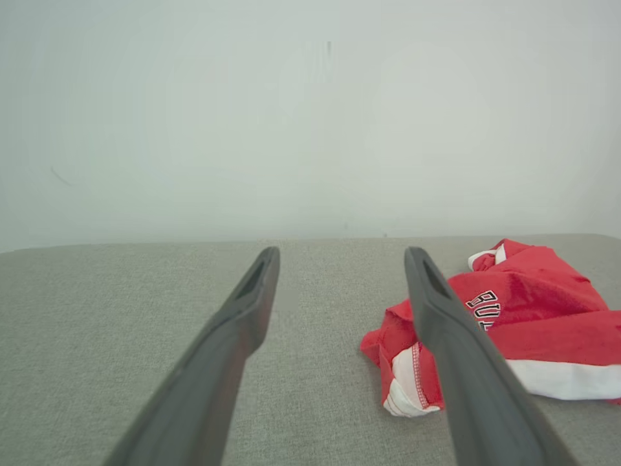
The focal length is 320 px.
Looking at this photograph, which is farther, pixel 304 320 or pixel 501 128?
pixel 501 128

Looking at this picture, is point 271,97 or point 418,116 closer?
point 271,97

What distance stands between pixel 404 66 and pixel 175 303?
1.508 feet

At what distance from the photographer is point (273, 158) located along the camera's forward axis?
20.64 inches

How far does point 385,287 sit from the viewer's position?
0.342 meters

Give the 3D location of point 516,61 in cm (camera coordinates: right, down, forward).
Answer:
(35.2, -29.5, 49.6)

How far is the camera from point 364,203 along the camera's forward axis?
0.592 metres

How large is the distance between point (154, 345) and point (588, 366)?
339 millimetres

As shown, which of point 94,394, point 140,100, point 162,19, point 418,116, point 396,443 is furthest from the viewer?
point 418,116

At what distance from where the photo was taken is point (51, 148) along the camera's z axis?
1.549ft

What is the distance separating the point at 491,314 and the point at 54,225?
0.630 meters

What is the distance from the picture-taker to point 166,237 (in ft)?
1.859

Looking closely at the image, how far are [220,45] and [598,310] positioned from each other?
522 mm

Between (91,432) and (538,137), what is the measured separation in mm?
760

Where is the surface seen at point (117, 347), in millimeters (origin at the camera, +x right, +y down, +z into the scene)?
(-153, 91, 264)

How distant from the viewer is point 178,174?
0.516 m

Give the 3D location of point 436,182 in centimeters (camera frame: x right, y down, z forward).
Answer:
(24.4, -9.9, 59.1)

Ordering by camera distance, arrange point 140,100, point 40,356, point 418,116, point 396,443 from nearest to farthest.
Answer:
1. point 396,443
2. point 40,356
3. point 140,100
4. point 418,116

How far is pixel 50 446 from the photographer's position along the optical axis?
0.200 m

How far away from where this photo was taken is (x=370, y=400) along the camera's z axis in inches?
9.09

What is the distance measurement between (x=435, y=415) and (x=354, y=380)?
63mm

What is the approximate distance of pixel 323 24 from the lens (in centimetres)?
43.6

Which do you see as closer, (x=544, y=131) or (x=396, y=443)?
(x=396, y=443)
